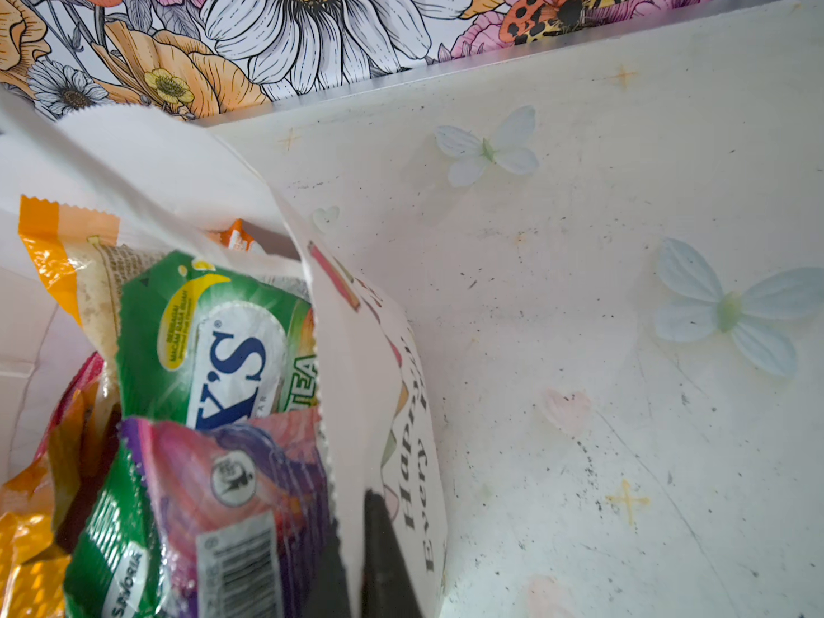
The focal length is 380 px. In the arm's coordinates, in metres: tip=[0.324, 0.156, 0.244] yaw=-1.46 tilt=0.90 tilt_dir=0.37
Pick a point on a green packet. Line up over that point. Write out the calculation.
Green packet: at (207, 354)
Spot straight below the gripper: (449, 482)
Gap right in the image ≈ -0.059 m
Gap up in the image ≈ 0.046 m
Image right, in the arm's axes = (cos(yaw), sin(yaw)) = (cos(-1.46), sin(-1.46)) = (0.111, -0.994)
Image up, in the arm's axes = (-sin(yaw), cos(yaw)) = (0.994, 0.111)
Move = gap right × image right + gap up × image up = -0.059 × (0.111, -0.994) + 0.046 × (0.994, 0.111) = (0.039, 0.064) m
New position = tip + move = (0.324, 0.156) + (0.039, 0.064) = (0.363, 0.220) m
Length of the move = √(0.039² + 0.064²) = 0.075 m
Lined up already (within 0.02 m)? 0.075 ≥ 0.02, so no
